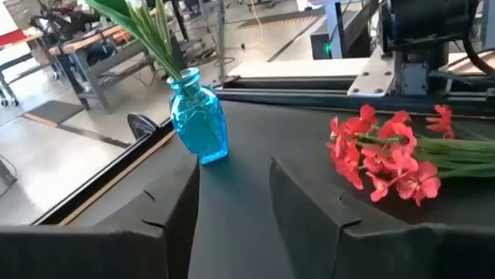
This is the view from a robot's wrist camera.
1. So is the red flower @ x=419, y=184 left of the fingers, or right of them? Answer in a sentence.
The side of the gripper that the red flower @ x=419, y=184 is on is the right.
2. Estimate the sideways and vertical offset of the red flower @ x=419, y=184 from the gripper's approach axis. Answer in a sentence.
Aligning the claw with the red flower @ x=419, y=184 in the end effector's frame takes 160 mm to the right and 77 mm down.
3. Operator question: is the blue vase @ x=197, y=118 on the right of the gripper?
no
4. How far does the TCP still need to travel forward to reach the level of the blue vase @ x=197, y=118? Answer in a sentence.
Along the tool axis, the blue vase @ x=197, y=118 sits beyond the tool tip by 264 mm.
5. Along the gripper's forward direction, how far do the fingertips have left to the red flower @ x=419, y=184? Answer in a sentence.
The along-axis distance from the fingertips to the red flower @ x=419, y=184 works out to 111 mm.
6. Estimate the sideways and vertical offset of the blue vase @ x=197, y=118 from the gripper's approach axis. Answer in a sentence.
The alignment correction needed for the blue vase @ x=197, y=118 in gripper coordinates is 28 mm to the left and 76 mm down.
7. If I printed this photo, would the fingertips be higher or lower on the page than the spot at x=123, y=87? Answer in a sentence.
In the photo, the fingertips appear lower than the spot at x=123, y=87.
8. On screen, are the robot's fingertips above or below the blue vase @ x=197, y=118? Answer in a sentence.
In the picture, the robot's fingertips are below the blue vase @ x=197, y=118.
